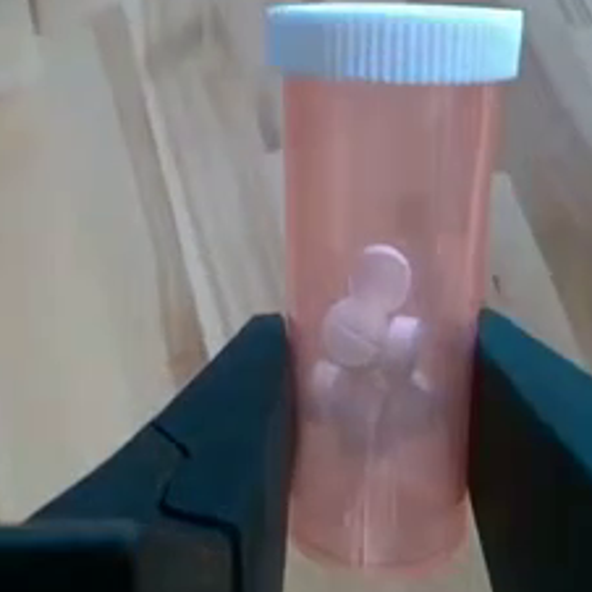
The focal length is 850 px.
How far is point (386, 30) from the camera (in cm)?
8.3
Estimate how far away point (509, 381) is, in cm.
8.3
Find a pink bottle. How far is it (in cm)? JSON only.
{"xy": [394, 69], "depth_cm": 8.4}
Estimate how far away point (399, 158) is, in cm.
8.7
